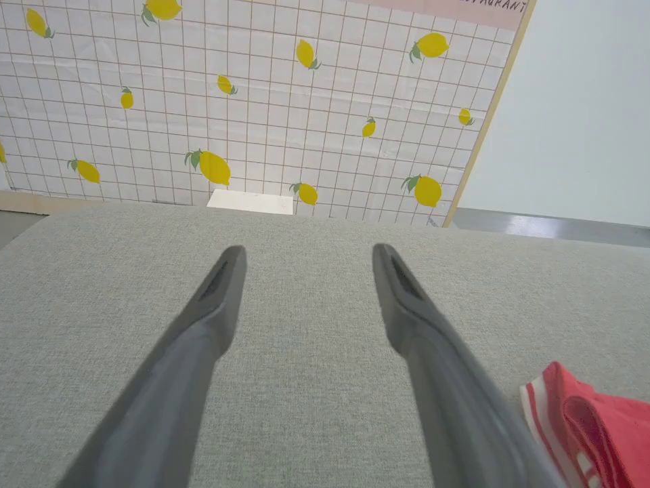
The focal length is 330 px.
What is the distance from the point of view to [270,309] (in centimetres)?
26.0

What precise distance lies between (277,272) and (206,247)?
0.082 meters

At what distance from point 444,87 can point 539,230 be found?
763 mm

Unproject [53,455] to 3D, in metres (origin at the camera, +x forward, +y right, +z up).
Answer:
(0.156, -0.140, -0.110)

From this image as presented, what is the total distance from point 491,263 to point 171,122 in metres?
0.762

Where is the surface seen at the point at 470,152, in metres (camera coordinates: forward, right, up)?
(0.896, 0.383, 0.245)

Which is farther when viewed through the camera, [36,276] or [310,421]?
[36,276]

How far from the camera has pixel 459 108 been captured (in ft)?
2.718

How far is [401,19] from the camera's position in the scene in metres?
0.707

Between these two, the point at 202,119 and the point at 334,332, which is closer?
the point at 334,332

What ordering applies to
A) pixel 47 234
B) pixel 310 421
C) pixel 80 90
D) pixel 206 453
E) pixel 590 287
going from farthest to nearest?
pixel 80 90 → pixel 590 287 → pixel 47 234 → pixel 310 421 → pixel 206 453

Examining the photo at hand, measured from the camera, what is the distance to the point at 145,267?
28.2 cm

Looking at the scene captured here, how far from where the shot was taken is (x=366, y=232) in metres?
0.398

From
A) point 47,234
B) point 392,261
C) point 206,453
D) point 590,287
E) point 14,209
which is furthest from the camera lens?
point 14,209

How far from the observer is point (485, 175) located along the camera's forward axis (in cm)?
112.3

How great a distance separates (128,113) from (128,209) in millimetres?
534

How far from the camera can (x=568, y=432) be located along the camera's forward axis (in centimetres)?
19.2

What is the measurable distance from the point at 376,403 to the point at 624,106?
4.314 feet

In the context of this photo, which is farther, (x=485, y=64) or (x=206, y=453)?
(x=485, y=64)

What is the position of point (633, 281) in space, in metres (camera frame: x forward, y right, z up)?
(0.393, 0.351, -0.043)

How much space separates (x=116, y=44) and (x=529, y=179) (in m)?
1.266

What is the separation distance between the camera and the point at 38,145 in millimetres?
772

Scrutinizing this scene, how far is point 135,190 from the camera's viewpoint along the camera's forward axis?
872 mm
